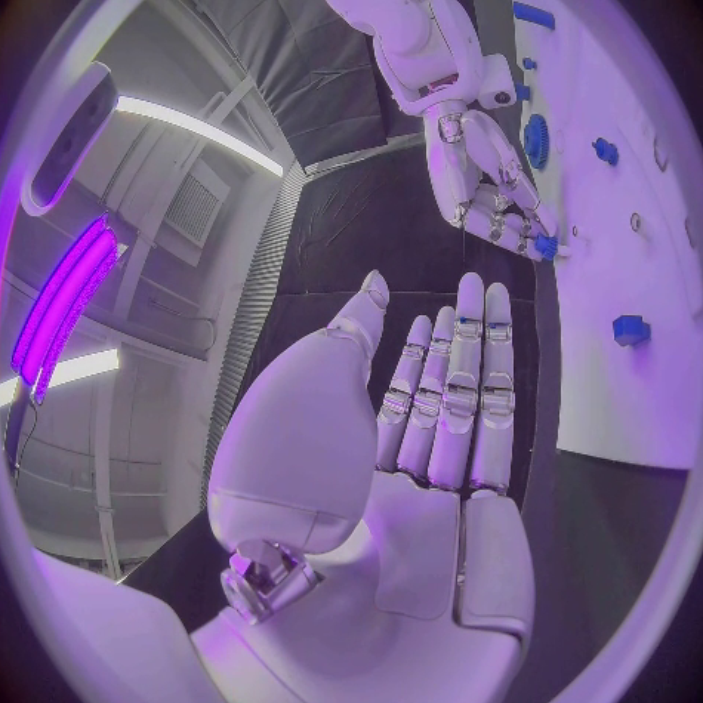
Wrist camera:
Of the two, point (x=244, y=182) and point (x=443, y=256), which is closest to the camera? That would be point (x=443, y=256).
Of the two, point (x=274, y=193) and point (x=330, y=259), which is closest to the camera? That would be point (x=330, y=259).
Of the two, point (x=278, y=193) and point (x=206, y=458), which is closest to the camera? That would be point (x=206, y=458).
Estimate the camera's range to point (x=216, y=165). About 4.8 ft from the camera.
